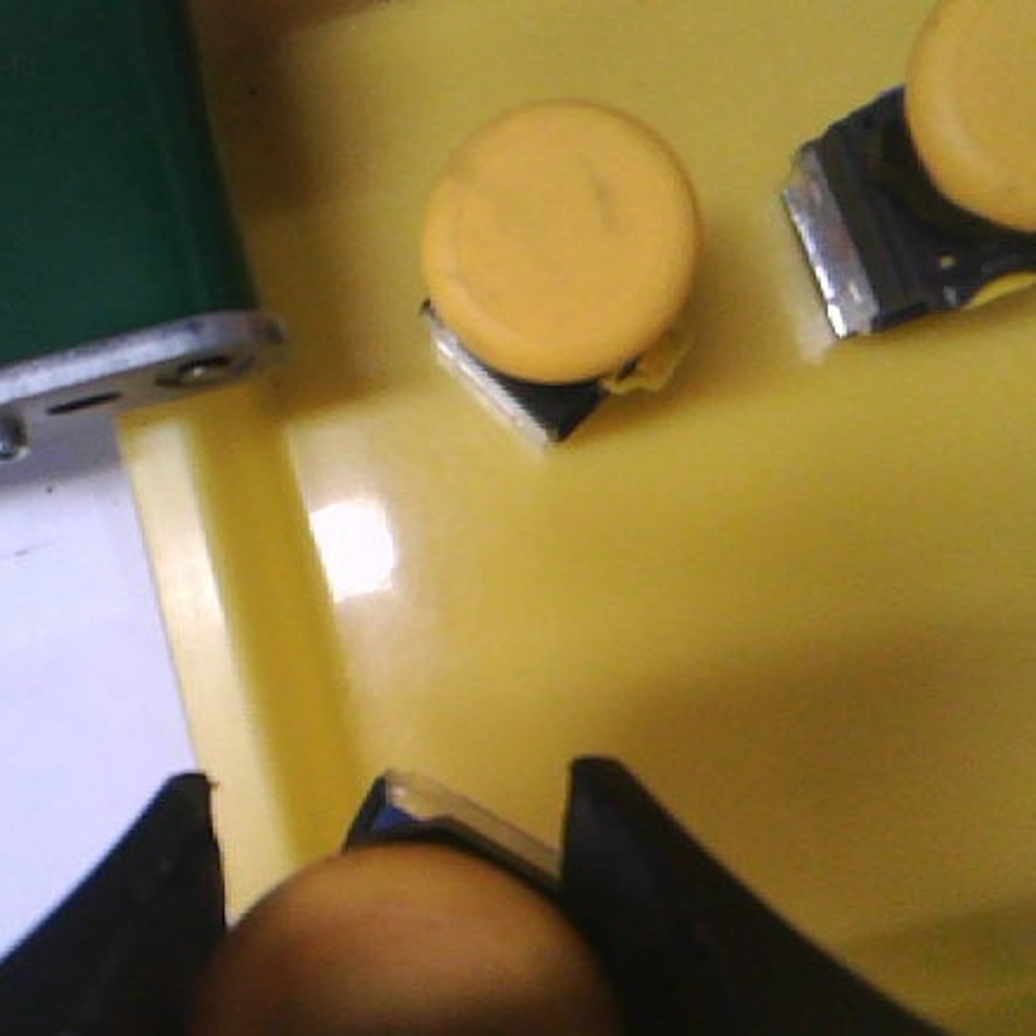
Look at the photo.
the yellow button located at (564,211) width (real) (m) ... 0.038
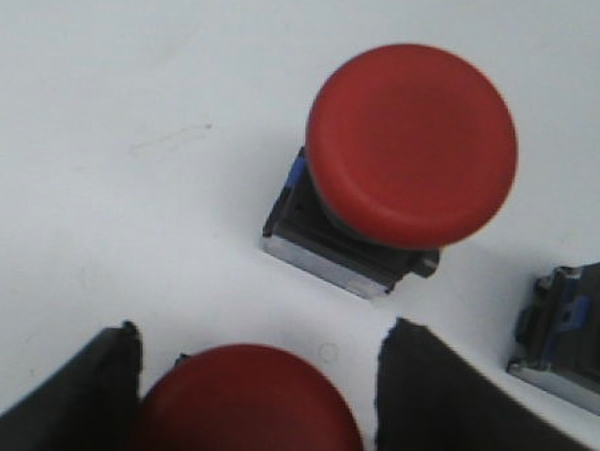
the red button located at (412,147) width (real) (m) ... 0.038
